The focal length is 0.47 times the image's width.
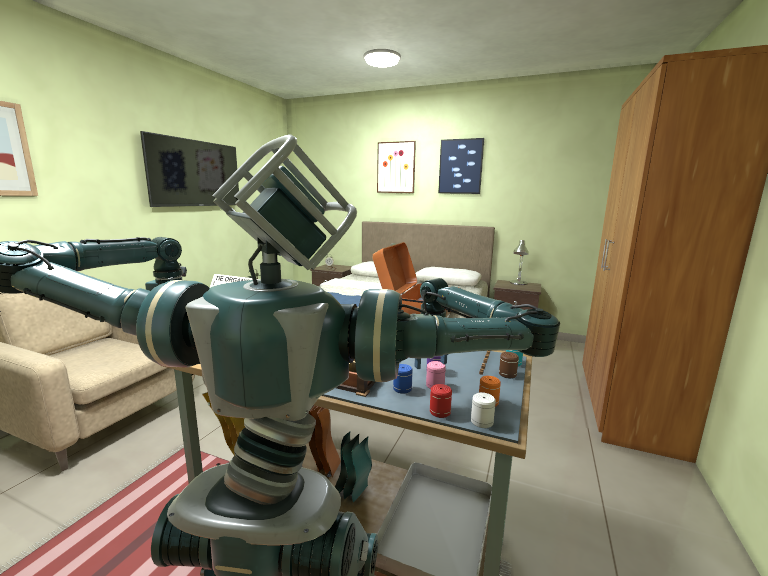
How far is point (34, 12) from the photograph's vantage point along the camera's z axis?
87.39 inches

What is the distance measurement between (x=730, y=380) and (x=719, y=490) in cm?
52.1

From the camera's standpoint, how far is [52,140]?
2365 millimetres

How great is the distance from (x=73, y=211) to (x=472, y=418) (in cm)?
291.0

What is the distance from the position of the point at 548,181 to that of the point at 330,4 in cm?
238.2

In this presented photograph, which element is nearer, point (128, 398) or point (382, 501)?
point (382, 501)

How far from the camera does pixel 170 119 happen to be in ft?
10.112

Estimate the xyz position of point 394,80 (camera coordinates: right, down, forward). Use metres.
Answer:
(0.101, -2.004, 3.612)

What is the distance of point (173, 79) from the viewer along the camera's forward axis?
10.072 feet

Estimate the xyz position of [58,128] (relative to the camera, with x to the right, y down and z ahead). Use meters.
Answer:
(-2.078, -1.018, 2.387)

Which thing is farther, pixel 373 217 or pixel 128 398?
pixel 373 217

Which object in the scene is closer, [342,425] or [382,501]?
[382,501]

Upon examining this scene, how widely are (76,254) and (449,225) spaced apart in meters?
3.436

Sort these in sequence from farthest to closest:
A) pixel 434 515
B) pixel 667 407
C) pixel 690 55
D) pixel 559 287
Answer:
1. pixel 559 287
2. pixel 667 407
3. pixel 690 55
4. pixel 434 515

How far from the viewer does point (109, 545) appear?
58.89 inches

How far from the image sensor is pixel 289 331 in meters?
0.623

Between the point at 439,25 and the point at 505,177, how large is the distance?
1.600 m

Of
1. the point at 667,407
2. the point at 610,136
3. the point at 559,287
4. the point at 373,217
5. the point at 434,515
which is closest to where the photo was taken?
the point at 434,515

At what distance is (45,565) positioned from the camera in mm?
1412

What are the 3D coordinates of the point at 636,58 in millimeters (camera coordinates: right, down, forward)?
(1995, -1813, 2955)

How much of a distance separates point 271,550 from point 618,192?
266.2 cm

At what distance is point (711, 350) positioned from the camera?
1890 millimetres

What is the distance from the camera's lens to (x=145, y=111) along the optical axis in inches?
113.62
